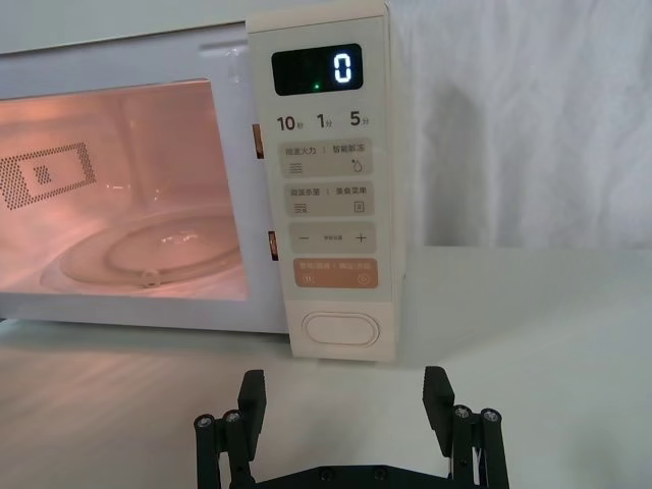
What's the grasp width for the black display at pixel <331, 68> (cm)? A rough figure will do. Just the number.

2

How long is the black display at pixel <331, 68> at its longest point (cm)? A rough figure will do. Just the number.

5

